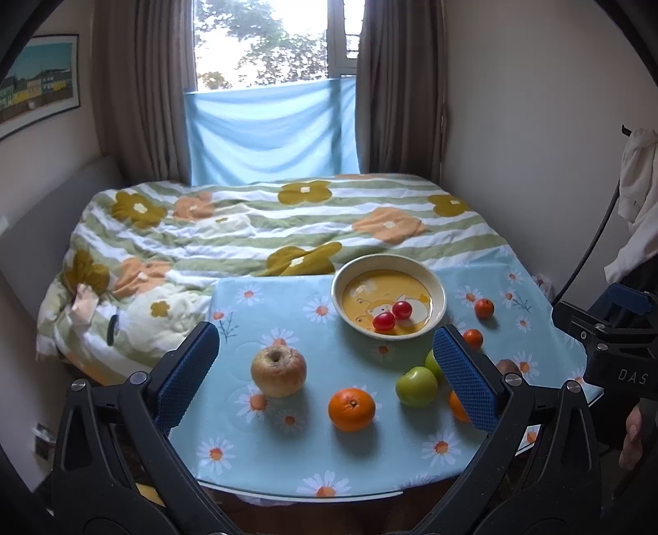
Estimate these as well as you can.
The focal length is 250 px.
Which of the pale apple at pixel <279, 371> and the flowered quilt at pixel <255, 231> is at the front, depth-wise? the pale apple
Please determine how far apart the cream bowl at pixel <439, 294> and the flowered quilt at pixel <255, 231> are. 30.3 in
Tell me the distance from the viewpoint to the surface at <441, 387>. 11.7 in
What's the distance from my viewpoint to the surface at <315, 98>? 54.3 in
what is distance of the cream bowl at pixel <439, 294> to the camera 16.2 in
